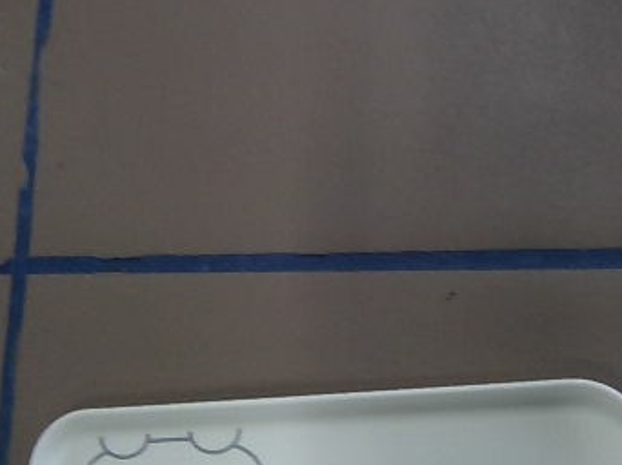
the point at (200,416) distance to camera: 430 millimetres
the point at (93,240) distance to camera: 471 millimetres
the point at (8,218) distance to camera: 488 millimetres
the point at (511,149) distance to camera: 421 millimetres
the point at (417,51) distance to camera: 445 millimetres
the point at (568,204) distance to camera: 407 millimetres
